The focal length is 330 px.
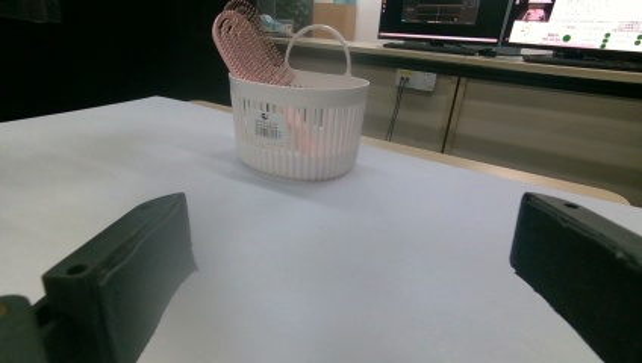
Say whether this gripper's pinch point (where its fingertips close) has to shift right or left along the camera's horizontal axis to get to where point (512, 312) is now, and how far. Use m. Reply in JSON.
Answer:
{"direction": "right", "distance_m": 0.113}

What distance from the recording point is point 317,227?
283mm

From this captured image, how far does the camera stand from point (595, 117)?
1213 millimetres

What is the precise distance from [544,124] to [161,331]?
1.519m

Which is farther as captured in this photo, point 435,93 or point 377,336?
point 435,93

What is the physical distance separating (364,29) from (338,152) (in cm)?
408.5

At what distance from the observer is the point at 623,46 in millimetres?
1313

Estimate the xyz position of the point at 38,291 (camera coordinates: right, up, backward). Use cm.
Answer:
(-17.6, -6.9, -20.4)

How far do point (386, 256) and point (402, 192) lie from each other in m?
0.112

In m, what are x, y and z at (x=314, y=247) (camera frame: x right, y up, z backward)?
(-0.005, -0.052, -0.258)

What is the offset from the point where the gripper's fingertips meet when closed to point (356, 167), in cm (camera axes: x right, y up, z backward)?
(3.5, 2.3, -28.9)

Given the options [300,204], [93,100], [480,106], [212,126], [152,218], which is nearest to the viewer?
[152,218]

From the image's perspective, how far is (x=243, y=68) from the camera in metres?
0.378

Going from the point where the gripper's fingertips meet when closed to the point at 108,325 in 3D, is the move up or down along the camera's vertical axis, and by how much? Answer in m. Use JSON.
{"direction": "down", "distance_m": 0.018}

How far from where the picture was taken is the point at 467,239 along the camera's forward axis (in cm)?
27.8

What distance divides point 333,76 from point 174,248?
0.355m

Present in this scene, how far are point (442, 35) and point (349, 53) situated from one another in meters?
1.524

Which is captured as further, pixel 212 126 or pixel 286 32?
pixel 286 32

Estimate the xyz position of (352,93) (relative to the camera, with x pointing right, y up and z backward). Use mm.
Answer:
(31, 87, -326)

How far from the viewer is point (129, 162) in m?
0.381

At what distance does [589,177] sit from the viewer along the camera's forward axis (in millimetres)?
1296

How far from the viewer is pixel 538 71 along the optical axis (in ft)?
3.861

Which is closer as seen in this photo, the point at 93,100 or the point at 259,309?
the point at 259,309

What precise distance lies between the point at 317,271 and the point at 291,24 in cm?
223.9

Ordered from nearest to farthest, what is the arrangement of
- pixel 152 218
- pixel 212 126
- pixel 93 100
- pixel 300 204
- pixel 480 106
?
pixel 152 218 < pixel 300 204 < pixel 212 126 < pixel 93 100 < pixel 480 106

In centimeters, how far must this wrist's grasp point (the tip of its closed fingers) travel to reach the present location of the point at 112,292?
7.3

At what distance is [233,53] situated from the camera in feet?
1.208
